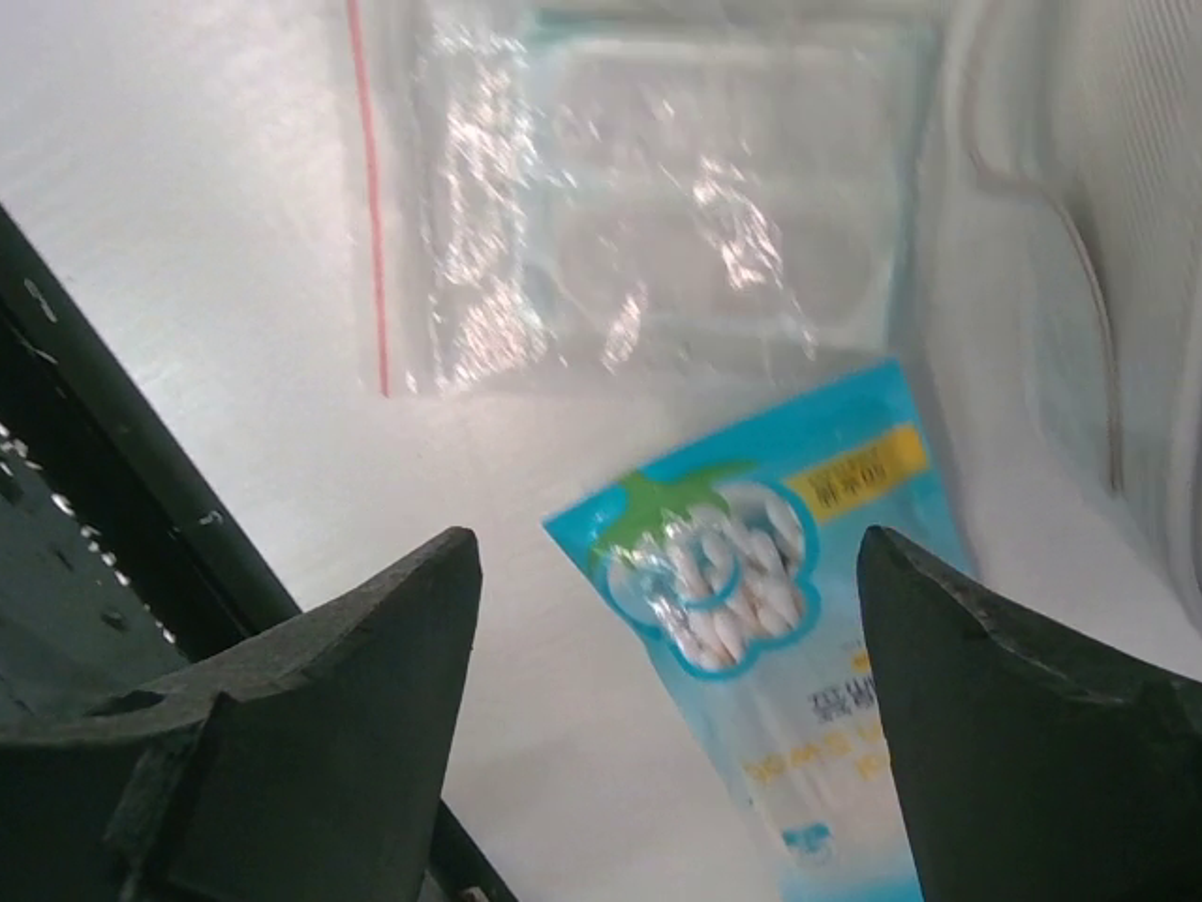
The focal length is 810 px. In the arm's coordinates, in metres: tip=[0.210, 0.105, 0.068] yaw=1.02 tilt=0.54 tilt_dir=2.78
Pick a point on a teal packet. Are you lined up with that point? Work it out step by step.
Teal packet: pixel (712, 544)
Going straight down, the gripper lands at: (693, 446)
Error right in the image ≈ 0.005 m
Error up in the image ≈ -0.026 m
Image right, in the arm's axes = (cos(yaw), sin(yaw)) = (cos(1.02), sin(1.02)) = (0.523, 0.852)
Image up, in the arm's axes = (-sin(yaw), cos(yaw)) = (-0.852, 0.523)
Move = error right × image right + error up × image up = 0.005 × (0.523, 0.852) + (-0.026) × (-0.852, 0.523) = (0.025, -0.009) m
New position = tip + move = (0.210, 0.105) + (0.025, -0.009) = (0.235, 0.096) m
Length of the move = √(0.025² + (-0.009)²) = 0.027 m
Lined up (within 0.02 m)? 0.027 ≥ 0.02, so no
